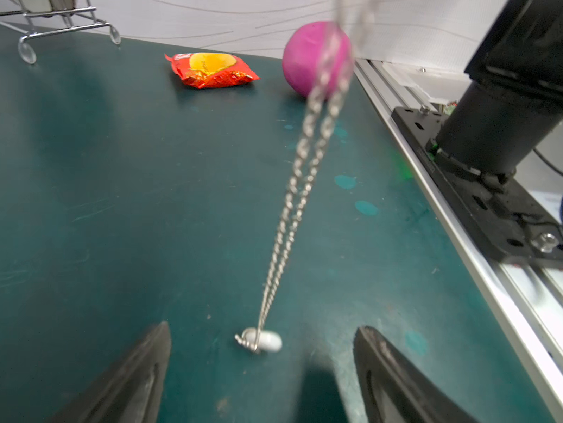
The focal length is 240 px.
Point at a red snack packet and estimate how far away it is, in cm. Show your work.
Location: (203, 69)
Opposite edges: (173, 71), (249, 68)
Size in the image = √((249 − 173)² + (71 − 68)²) = 76 px
Actual size ≈ 9.3 cm
Depth = focal length × actual size / size in the image = 240 × 9.3 / 76 = 29.4 cm
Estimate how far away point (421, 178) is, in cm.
21.0
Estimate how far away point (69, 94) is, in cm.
24.3
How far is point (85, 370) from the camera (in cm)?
9.6
